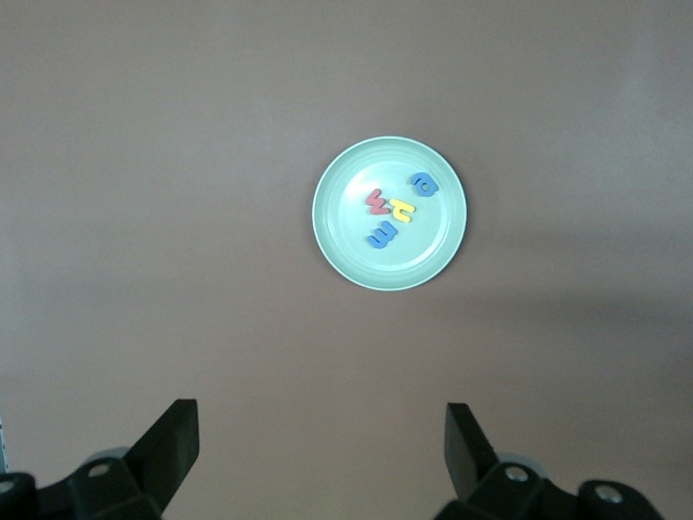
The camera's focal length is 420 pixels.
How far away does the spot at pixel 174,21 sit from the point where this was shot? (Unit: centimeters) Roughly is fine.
Approx. 57 centimeters
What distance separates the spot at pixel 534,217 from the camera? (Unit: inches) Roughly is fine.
Approx. 21 inches
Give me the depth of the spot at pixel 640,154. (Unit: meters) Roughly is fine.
Approx. 0.51 meters
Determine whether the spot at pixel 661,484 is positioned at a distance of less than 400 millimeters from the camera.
No
